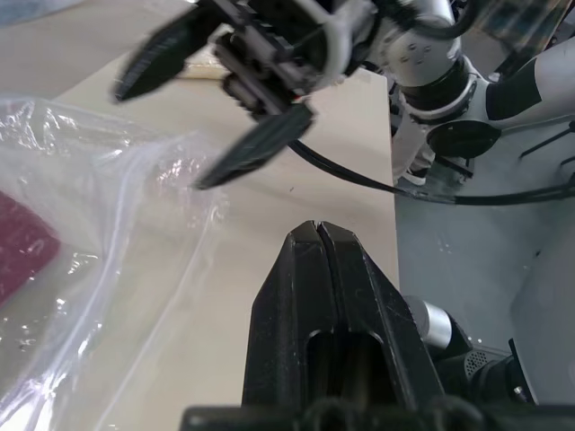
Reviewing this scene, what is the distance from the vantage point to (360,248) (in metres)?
0.077

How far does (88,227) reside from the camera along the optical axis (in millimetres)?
241

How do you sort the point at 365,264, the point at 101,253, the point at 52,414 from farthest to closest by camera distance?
the point at 101,253 > the point at 52,414 > the point at 365,264

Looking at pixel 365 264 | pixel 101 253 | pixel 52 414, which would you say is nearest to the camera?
pixel 365 264

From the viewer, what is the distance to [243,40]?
17.5cm

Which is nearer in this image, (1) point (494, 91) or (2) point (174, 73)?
(2) point (174, 73)

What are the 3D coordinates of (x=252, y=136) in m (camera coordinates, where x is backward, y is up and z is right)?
(-0.162, 0.037, -0.016)

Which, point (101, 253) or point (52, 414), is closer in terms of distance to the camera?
point (52, 414)

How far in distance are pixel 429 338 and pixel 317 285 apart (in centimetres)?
38.1

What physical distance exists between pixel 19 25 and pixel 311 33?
1.307 feet

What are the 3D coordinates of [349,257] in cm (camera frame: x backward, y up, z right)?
(-7.3, -0.8, 1.3)

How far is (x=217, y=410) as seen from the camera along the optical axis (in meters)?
0.050

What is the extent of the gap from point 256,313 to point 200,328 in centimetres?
16.8

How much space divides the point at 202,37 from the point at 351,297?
0.175 m

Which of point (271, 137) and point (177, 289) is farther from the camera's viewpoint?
point (177, 289)

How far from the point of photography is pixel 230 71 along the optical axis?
193mm

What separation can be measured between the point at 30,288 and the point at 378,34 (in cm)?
26.2

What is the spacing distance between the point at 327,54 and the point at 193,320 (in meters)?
0.171

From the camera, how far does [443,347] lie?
0.405 m

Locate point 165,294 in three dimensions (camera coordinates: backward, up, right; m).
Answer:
(-0.225, -0.050, -0.077)

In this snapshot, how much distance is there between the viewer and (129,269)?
0.751 ft

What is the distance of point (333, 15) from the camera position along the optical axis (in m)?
0.164

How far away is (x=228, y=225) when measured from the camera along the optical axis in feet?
0.921
